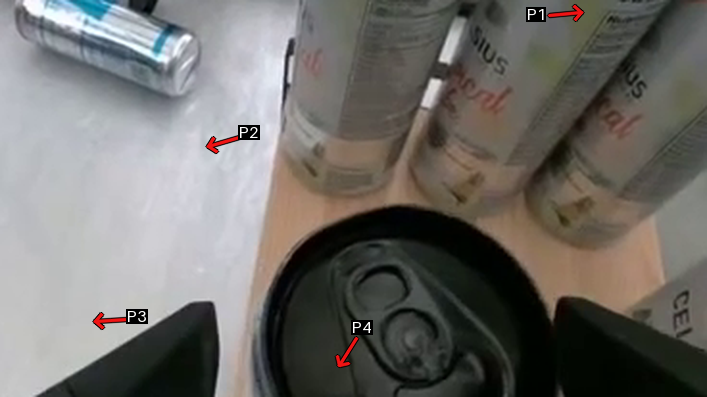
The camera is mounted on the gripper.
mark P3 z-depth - 40.3 cm.
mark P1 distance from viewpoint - 19.8 cm.
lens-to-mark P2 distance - 48.8 cm.
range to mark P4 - 11.4 cm.
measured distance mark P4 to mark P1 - 14.2 cm.
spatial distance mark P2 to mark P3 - 16.0 cm.
